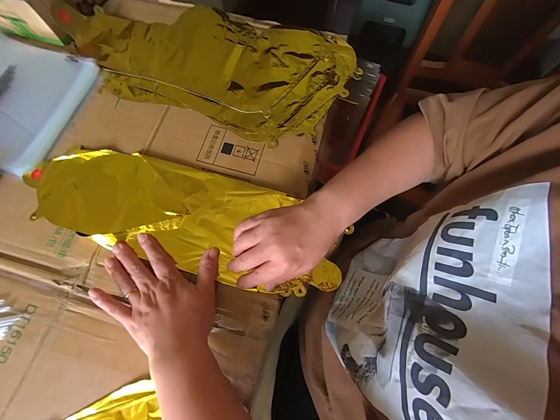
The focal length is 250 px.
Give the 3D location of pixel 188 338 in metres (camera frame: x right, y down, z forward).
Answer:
(-0.091, 0.126, 0.251)

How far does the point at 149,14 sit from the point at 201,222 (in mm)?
428

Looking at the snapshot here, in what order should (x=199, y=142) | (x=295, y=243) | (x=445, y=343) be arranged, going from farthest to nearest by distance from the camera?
(x=199, y=142)
(x=295, y=243)
(x=445, y=343)

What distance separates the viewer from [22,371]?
0.942 feet

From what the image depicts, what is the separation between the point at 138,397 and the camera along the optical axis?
272mm

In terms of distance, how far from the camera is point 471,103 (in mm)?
273

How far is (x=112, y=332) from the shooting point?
0.299 m

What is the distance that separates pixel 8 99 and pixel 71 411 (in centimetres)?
47.2

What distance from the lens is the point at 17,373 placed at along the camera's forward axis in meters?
0.287

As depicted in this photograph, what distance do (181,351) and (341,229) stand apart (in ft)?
0.665

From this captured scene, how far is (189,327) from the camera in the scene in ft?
0.848

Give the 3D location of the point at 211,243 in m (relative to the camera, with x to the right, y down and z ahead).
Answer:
(-0.091, 0.045, 0.337)

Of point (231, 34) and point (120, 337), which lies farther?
point (231, 34)

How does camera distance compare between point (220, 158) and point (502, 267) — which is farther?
point (220, 158)

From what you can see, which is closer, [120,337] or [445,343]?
[445,343]

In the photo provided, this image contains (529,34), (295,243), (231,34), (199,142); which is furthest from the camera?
(529,34)

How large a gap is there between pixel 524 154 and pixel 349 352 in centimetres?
25.4

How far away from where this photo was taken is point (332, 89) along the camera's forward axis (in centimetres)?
42.0

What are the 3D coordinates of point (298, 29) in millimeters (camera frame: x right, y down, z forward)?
(33, -330, 465)

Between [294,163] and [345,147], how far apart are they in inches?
20.54

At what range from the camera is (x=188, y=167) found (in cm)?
36.8

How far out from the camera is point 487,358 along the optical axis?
170mm

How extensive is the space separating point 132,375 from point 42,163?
31.9cm
